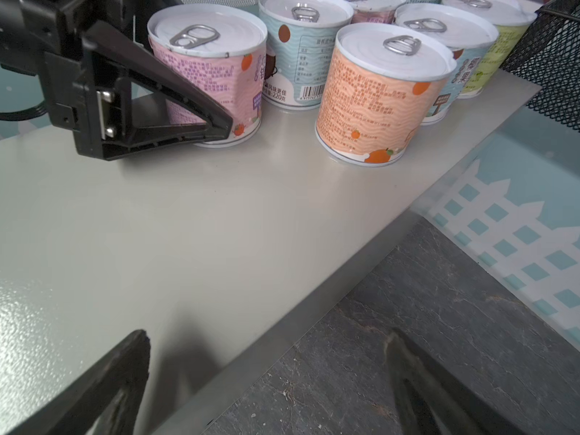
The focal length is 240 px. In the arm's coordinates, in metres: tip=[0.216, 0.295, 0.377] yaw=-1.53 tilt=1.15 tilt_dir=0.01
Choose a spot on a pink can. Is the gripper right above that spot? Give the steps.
Pink can: pixel (211, 63)
Spot straight below the gripper: (247, 400)
Gap right in the picture ≈ -0.034 m
Gap up in the picture ≈ 0.131 m
Picture right, in the arm's axes = (cos(yaw), sin(yaw)) = (cos(-1.53), sin(-1.53)) = (0.041, -0.999)
Picture up, in the arm's axes = (-sin(yaw), cos(yaw)) = (0.999, 0.041)
Move = gap right × picture right + gap up × picture up = -0.034 × (0.041, -0.999) + 0.131 × (0.999, 0.041) = (0.129, 0.039) m
Target = tip + move = (0.216, 0.295) + (0.129, 0.039) = (0.345, 0.334) m
Distance to move = √(0.129² + 0.039²) = 0.135 m
Lined up (within 0.02 m)? 0.135 ≥ 0.02, so no
